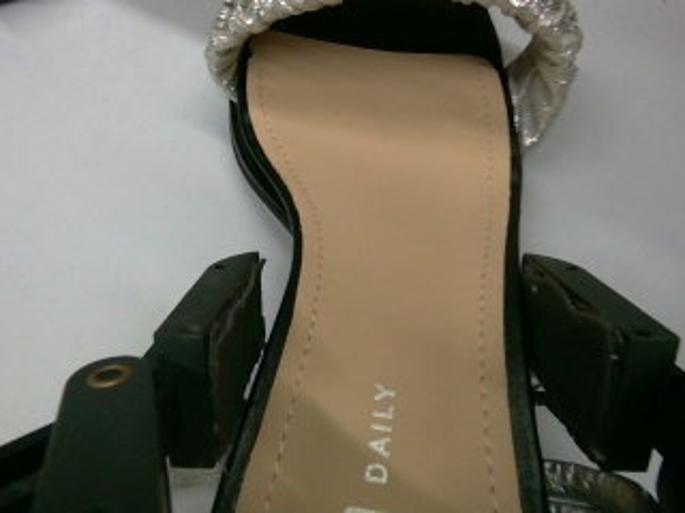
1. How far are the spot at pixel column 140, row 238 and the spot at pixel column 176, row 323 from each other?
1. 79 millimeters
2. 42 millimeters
1.
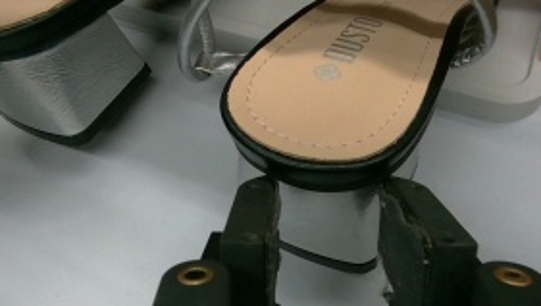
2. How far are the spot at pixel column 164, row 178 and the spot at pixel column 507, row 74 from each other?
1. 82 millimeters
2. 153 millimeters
2.
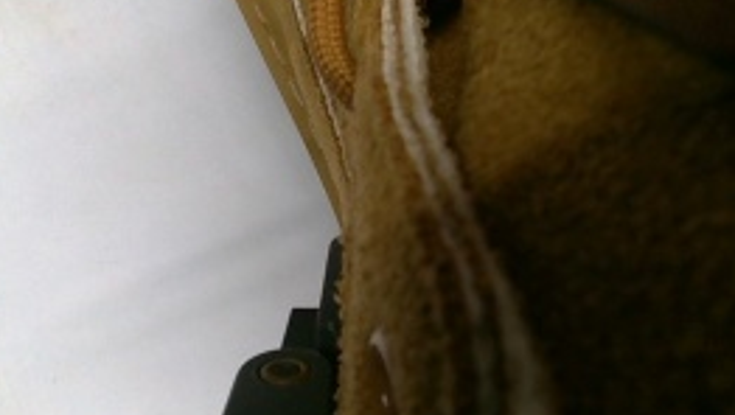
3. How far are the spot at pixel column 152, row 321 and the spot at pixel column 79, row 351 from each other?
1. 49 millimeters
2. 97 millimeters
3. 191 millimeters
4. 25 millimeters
4.
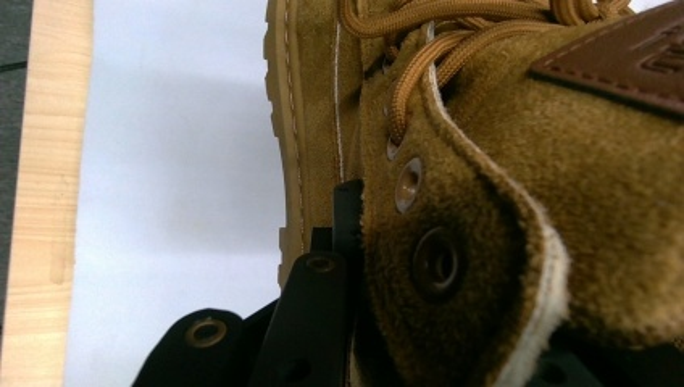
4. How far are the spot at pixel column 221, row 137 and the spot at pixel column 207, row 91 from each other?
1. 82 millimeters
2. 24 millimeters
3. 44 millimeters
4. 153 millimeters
3.
